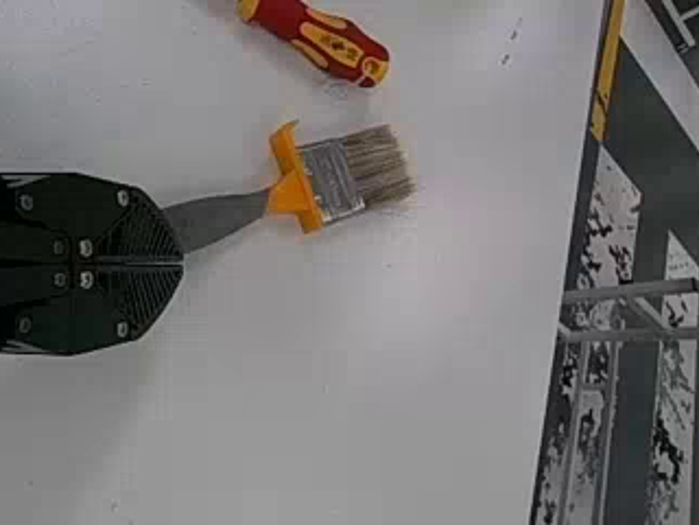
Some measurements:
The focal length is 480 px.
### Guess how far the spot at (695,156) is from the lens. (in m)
3.06

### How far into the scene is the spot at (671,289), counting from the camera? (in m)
1.23

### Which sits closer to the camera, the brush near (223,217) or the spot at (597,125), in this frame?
brush near (223,217)

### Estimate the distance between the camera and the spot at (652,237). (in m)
2.46

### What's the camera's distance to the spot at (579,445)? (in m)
1.77

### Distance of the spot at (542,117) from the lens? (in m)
0.48

